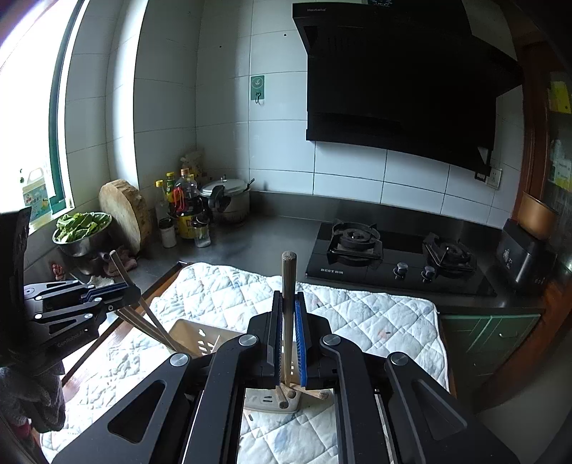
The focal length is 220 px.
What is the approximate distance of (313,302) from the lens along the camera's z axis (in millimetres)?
523

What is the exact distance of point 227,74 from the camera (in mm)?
841

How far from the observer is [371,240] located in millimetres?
766

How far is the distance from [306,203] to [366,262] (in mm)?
431

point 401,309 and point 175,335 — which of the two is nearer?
point 175,335

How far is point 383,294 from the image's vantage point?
54.3cm

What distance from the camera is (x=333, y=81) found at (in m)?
0.689

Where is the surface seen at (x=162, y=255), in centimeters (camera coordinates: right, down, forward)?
(-45.9, 4.7, 73.8)

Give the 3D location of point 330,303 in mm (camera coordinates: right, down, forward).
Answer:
(111, 149, 522)

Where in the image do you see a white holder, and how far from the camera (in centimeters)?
[272,402], 26.2 centimeters

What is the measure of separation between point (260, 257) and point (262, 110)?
689 mm

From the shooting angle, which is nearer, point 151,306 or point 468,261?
point 151,306

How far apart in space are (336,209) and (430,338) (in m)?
0.726

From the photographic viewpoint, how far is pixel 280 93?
2.765 ft

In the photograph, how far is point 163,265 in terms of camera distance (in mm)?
687

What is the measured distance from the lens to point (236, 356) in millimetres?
66

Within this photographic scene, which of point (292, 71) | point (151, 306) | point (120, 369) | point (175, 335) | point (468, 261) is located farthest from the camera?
point (292, 71)

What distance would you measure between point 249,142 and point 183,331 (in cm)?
94.1
